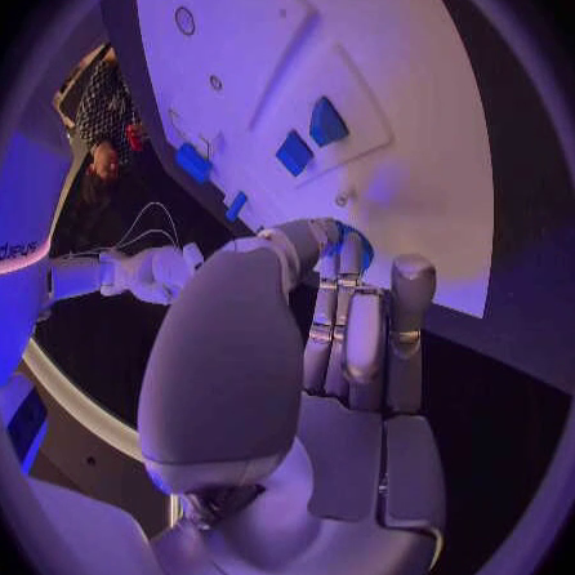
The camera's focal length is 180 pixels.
Estimate, in the real 3D scene, the distance from the surface at (204,108) to the surface at (250,114). [millimeters]
I'd say 64 millimeters.
Which is further into the scene, the surface at (375,236) or the surface at (250,114)?
The surface at (375,236).
Estimate, in the real 3D scene, the distance from the surface at (237,173) to the surface at (333,161). [millimeters]
Close to 158 millimeters.
Give me the depth of the surface at (333,161). [millimeters]
106 millimeters, roughly.
